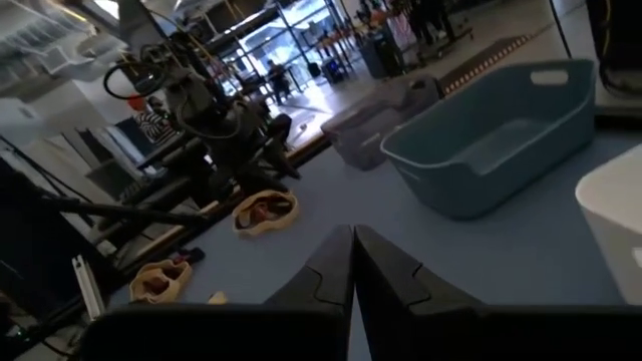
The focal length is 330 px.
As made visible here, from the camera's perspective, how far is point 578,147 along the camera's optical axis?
1.074ft

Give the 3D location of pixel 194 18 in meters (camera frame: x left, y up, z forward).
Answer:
(1.656, 2.076, 4.094)

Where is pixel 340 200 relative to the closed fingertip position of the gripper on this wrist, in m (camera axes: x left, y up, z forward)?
(-0.014, -0.009, 0.408)

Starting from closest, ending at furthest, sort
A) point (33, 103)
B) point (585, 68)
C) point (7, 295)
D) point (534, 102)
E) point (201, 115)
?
point (585, 68)
point (534, 102)
point (201, 115)
point (7, 295)
point (33, 103)

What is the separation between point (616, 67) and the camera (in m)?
1.948

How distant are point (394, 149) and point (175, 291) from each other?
40.4 cm

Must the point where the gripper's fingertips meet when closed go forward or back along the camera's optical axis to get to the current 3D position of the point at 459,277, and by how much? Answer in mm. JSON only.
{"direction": "forward", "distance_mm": 170}

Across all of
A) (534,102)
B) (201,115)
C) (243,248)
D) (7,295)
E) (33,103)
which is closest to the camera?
(534,102)

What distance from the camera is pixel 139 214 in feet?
2.309

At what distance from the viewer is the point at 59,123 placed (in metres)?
3.815

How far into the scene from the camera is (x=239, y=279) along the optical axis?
0.467 m

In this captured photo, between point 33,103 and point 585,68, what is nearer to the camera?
point 585,68

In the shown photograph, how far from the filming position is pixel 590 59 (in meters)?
0.308

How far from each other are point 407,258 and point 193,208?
1080mm

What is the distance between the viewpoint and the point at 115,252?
0.921 m

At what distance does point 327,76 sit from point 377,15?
104.1cm

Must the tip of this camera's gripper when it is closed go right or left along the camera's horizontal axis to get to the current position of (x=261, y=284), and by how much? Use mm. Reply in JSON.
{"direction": "left", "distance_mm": 94}

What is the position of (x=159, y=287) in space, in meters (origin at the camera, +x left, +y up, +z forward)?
(0.293, -0.186, 0.575)

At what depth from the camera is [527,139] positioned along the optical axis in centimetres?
39.2

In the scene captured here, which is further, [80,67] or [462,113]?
[80,67]

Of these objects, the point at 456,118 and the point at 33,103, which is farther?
the point at 33,103

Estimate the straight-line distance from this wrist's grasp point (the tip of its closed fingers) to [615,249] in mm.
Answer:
156

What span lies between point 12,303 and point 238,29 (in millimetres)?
4222

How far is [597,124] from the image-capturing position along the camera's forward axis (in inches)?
13.47

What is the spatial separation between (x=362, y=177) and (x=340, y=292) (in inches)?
19.16

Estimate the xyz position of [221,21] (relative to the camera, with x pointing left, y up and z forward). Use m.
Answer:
(1.334, 2.071, 4.167)

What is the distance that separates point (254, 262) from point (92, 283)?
15.29 inches
